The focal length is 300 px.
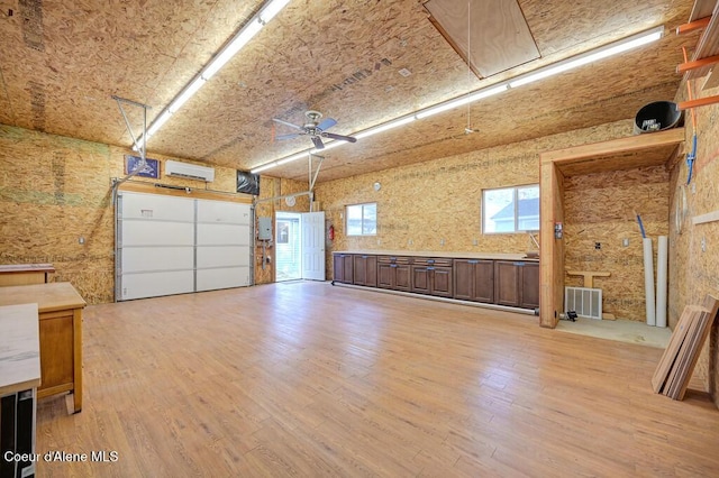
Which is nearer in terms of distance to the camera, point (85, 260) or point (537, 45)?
point (537, 45)

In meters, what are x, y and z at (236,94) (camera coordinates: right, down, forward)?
(-1.66, -1.95, 4.02)

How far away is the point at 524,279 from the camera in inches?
205

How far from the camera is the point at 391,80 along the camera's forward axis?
3678 millimetres

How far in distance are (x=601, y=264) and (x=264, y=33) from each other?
6.04m

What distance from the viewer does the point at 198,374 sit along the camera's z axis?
2.91 m

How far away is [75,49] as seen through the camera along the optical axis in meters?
3.10

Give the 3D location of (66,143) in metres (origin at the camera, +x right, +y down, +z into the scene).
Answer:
(-5.66, -1.86, 5.76)

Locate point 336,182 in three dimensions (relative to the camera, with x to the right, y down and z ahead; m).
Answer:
(-0.73, -1.81, 9.49)

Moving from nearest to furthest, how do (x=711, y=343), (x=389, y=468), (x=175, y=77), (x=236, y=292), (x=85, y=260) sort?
(x=389, y=468)
(x=711, y=343)
(x=175, y=77)
(x=85, y=260)
(x=236, y=292)

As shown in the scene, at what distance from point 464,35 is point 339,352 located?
3.52 metres

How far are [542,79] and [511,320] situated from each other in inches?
136

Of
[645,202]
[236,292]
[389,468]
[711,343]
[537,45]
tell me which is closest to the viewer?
[389,468]

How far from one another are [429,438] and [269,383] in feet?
4.91

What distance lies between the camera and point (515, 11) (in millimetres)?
2531

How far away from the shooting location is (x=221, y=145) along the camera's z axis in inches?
245

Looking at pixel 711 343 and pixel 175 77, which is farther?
pixel 175 77

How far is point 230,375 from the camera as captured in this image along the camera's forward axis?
2.88m

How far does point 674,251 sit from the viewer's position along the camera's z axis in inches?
161

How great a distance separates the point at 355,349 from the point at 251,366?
1.17m

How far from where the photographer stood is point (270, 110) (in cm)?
446

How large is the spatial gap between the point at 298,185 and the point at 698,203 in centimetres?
888

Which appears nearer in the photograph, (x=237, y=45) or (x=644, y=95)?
(x=237, y=45)
